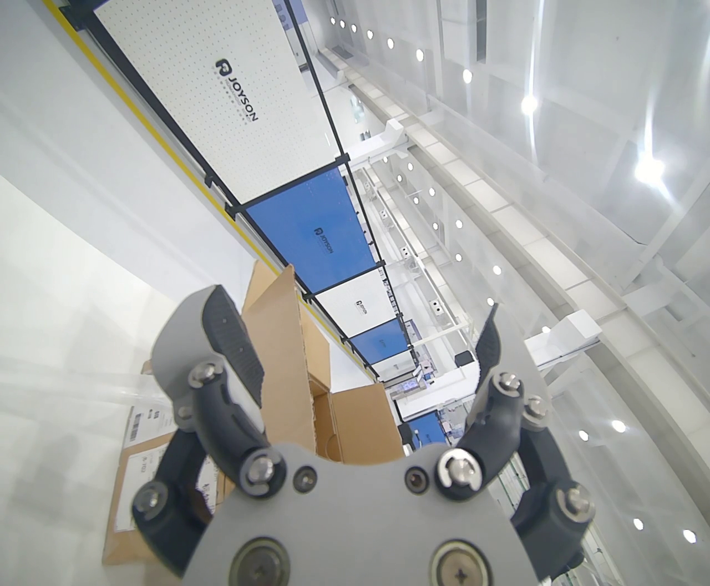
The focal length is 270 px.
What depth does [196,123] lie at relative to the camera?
6.022 feet

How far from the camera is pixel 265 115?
1.920 meters

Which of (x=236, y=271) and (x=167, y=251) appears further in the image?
(x=236, y=271)

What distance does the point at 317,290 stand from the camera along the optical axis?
3543 mm

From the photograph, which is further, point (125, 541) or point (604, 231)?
point (604, 231)

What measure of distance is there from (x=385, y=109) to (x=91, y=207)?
476.92 inches

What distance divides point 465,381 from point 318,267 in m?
6.084

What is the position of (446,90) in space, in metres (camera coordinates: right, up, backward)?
(2.970, 7.156, -9.061)

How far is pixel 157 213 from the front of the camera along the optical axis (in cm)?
146.8

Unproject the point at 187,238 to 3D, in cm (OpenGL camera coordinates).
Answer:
(-110.8, 34.9, -164.3)

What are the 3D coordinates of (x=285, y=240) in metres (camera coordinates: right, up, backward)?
(-0.802, 0.567, -2.808)

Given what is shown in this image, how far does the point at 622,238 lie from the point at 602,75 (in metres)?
3.860

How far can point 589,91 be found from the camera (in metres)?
5.559

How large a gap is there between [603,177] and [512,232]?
8.340 ft

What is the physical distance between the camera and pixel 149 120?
5.556ft

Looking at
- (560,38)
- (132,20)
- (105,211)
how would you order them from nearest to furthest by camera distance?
(105,211) < (132,20) < (560,38)

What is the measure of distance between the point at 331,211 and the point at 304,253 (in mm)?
618

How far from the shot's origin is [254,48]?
160.8cm

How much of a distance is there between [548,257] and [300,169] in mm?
7977

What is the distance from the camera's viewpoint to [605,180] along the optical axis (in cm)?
614.7

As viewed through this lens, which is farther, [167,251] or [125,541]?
[167,251]

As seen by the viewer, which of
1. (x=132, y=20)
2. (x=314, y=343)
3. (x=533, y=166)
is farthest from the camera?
(x=533, y=166)

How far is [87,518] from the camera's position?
9.05 inches
